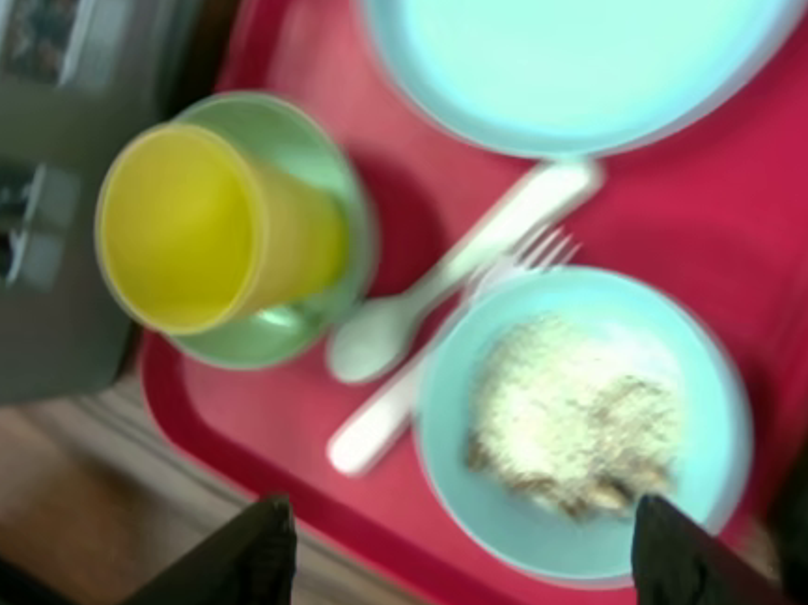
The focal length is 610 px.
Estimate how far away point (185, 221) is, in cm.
24.9
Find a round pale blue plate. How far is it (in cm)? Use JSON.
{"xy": [557, 58], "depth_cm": 26.3}
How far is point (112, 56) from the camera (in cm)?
27.1
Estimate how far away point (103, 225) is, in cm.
23.1
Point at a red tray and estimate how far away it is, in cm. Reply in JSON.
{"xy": [752, 213], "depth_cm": 24.5}
